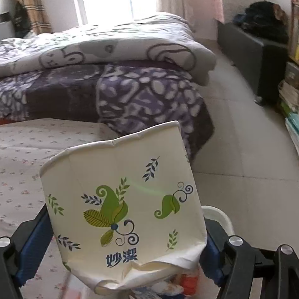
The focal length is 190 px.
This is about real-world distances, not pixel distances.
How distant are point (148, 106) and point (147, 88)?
0.149ft

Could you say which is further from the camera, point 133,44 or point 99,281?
point 133,44

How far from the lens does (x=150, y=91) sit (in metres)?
0.479

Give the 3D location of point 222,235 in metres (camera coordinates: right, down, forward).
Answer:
(0.037, 0.040, 0.083)

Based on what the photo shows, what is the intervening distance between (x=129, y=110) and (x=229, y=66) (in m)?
1.455

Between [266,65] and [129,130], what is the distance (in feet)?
2.936

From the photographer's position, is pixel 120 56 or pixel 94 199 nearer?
pixel 94 199

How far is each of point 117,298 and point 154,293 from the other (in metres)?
0.099

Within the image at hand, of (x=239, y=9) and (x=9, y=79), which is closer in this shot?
(x=9, y=79)

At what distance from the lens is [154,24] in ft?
3.722

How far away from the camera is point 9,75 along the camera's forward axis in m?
0.687

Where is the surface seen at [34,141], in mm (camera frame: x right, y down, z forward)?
(-300, -21, 448)

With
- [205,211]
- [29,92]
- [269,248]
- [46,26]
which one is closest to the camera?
[205,211]

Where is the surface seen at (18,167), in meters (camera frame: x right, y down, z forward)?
(-0.304, 0.041, 0.382)

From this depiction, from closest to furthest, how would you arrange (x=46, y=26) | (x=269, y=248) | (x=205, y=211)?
(x=205, y=211) → (x=269, y=248) → (x=46, y=26)

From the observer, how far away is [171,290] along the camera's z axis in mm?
369

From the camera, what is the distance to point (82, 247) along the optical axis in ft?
0.252

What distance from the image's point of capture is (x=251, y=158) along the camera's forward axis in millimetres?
749

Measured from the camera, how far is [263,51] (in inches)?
32.27

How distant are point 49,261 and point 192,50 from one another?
0.628 m

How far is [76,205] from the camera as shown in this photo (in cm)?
8.1

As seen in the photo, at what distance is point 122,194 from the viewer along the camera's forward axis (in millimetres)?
86

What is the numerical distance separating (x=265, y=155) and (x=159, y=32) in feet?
2.525
